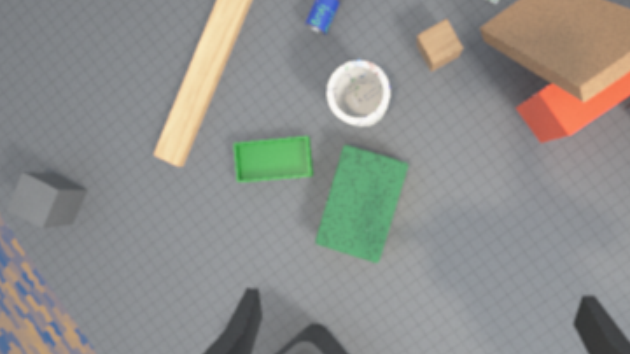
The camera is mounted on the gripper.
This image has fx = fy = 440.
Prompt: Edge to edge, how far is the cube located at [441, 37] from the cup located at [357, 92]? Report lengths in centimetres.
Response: 4.3 centimetres

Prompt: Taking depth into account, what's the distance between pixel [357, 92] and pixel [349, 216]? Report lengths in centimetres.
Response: 11.6 centimetres

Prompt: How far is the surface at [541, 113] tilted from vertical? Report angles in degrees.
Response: 1 degree

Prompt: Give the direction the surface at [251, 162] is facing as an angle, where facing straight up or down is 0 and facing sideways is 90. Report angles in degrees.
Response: 1 degree

